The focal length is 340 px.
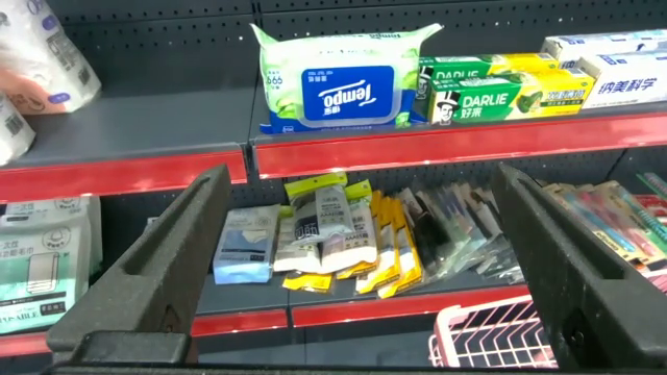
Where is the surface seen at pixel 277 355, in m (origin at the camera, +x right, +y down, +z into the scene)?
(-0.168, 0.514, 1.028)

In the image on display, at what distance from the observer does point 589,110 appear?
460mm

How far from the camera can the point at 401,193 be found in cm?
92.5

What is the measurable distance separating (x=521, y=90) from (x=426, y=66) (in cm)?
12.3

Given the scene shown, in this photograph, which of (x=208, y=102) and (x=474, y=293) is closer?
(x=208, y=102)

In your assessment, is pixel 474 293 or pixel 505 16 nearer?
pixel 505 16

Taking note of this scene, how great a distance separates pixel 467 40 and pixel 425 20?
8.7 cm

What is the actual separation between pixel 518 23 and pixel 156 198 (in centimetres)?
88.6

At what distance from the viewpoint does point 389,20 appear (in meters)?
0.610

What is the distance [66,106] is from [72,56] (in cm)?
6.9

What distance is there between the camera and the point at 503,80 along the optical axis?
426mm

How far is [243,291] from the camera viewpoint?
75.3 centimetres

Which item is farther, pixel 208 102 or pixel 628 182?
pixel 628 182

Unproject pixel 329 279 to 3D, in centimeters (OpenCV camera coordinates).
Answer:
(-0.8, 21.8, 79.7)

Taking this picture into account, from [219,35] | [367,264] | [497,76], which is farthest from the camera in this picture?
[367,264]

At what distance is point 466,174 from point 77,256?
0.964m

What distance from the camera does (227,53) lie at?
0.576 m

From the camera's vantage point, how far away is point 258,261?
2.459 ft

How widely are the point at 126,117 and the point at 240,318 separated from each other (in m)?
0.485

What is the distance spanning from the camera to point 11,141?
392 millimetres

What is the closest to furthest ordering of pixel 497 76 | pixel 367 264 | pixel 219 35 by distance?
pixel 497 76 < pixel 219 35 < pixel 367 264

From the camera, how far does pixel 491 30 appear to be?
2.098ft

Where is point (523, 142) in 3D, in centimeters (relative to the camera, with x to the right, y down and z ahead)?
(25.8, -6.1, 45.8)
